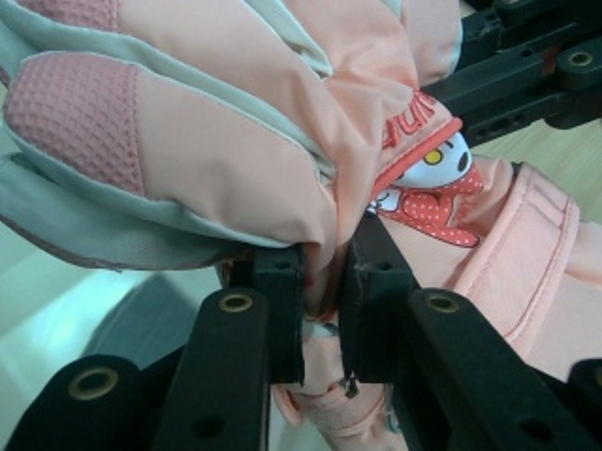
Operator: In this picture, how far from the camera is pixel (213, 324)? Reply in plain English.
Robot: Relative to the camera, pixel (213, 324) sits at a depth of 6.5 cm.
Operator: Which is more close to camera, pixel (170, 312) or pixel (228, 224)? Reply in plain English.
Robot: Of pixel (170, 312) and pixel (228, 224), nearest the camera position is pixel (228, 224).
Operator: Which lies at the greater depth: pixel (175, 38) or pixel (584, 53)? Reply in plain English.
Robot: Given pixel (175, 38) and pixel (584, 53), the farther one from the lens is pixel (584, 53).
Operator: From where this photo was taken, how far away is pixel (452, 303)? Reply in plain English.
Robot: From the viewpoint of this photo, pixel (452, 303) is 7.0 cm away.
